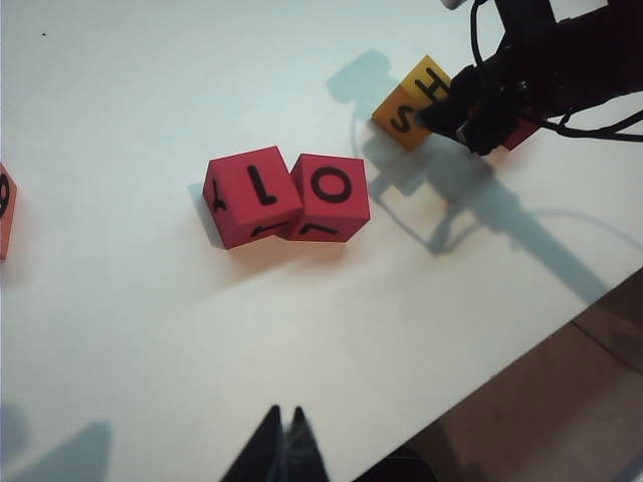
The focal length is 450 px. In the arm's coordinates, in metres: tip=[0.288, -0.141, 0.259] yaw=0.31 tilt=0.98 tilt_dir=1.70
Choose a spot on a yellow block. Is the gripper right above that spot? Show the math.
Yellow block: at (412, 99)
Where the gripper would land: (216, 450)
Gap right in the image: about 0.122 m
Gap up in the image: about 0.273 m
Image right, in the arm's axes = (cos(yaw), sin(yaw)) = (cos(0.31), sin(0.31)) = (0.952, 0.305)
Image up, in the arm's axes = (-sin(yaw), cos(yaw)) = (-0.305, 0.952)
Move = gap right * image right + gap up * image up = 0.122 * (0.952, 0.305) + 0.273 * (-0.305, 0.952) = (0.033, 0.297) m
New position = tip + move = (0.288, -0.141) + (0.033, 0.297) = (0.321, 0.156) m
Distance to move = sqrt(0.033^2 + 0.297^2) = 0.299 m
Lined up (within 0.02 m)? 0.299 >= 0.02, so no
